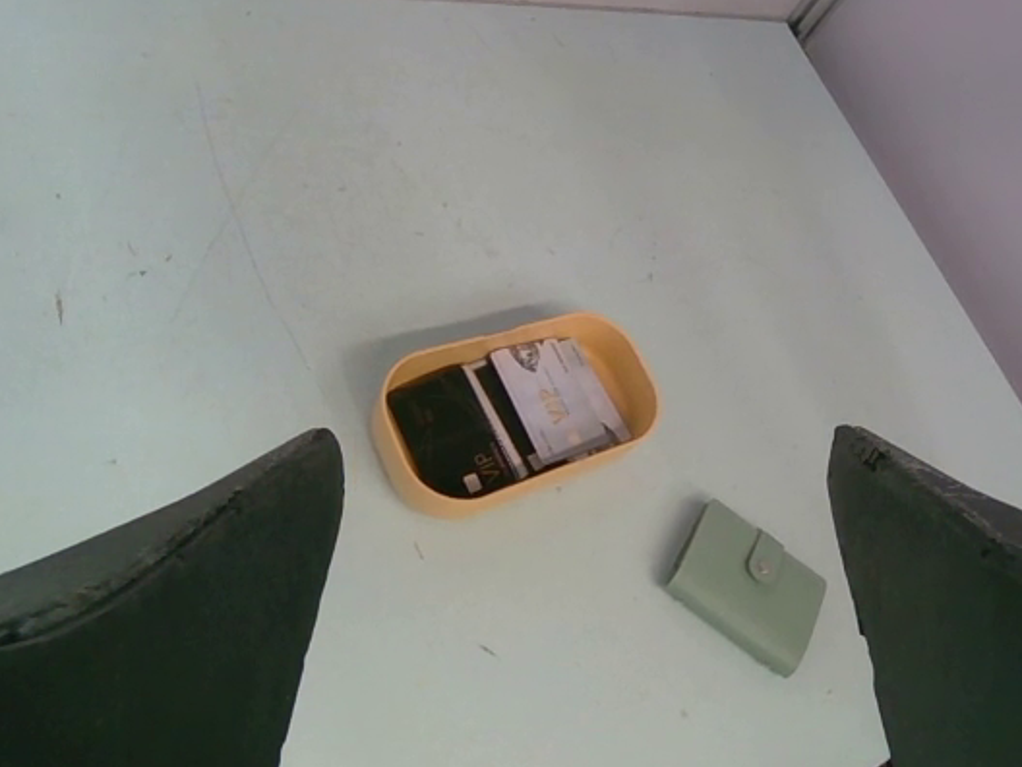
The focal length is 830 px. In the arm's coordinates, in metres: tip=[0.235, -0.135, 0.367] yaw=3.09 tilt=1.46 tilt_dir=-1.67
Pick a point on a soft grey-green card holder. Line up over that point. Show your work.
Soft grey-green card holder: at (740, 582)
Going straight down, the gripper lands at: (301, 721)
Error right in the picture ≈ 0.267 m
Error up in the picture ≈ 0.100 m
Picture right, in the arm's axes = (cos(yaw), sin(yaw)) = (cos(3.09), sin(3.09)) = (-0.999, 0.052)
Picture up, in the arm's axes = (-sin(yaw), cos(yaw)) = (-0.052, -0.999)
Move = error right * picture right + error up * picture up = 0.267 * (-0.999, 0.052) + 0.100 * (-0.052, -0.999) = (-0.272, -0.086) m
New position = tip + move = (0.235, -0.135) + (-0.272, -0.086) = (-0.037, -0.221) m
Distance to move = sqrt((-0.272)^2 + (-0.086)^2) = 0.285 m
Lined up to begin with (within 0.02 m)? 0.285 >= 0.02, so no
